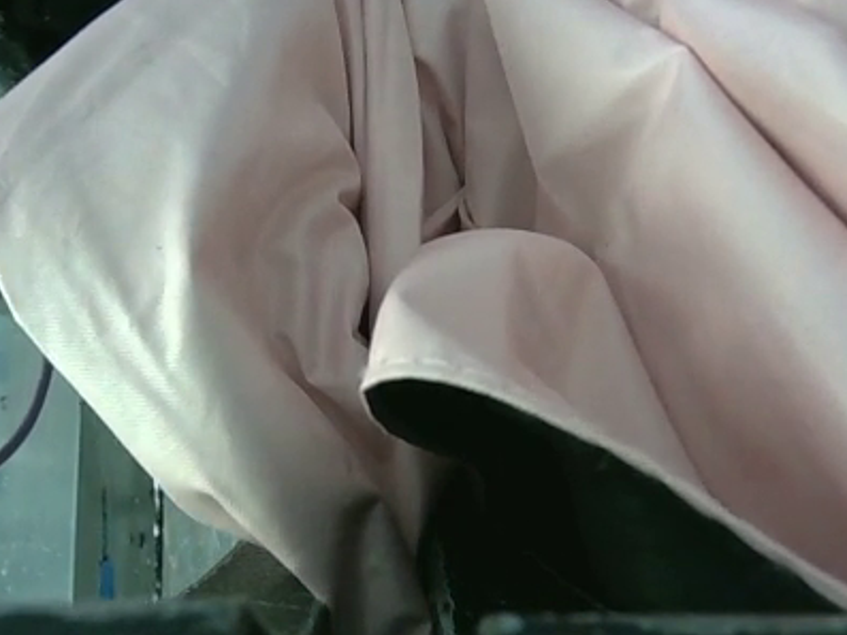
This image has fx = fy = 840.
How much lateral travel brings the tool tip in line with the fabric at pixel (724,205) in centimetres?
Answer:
3.9 centimetres to the right.
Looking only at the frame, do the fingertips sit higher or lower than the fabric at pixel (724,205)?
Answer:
Lower.
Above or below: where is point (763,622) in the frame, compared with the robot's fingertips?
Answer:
Below.
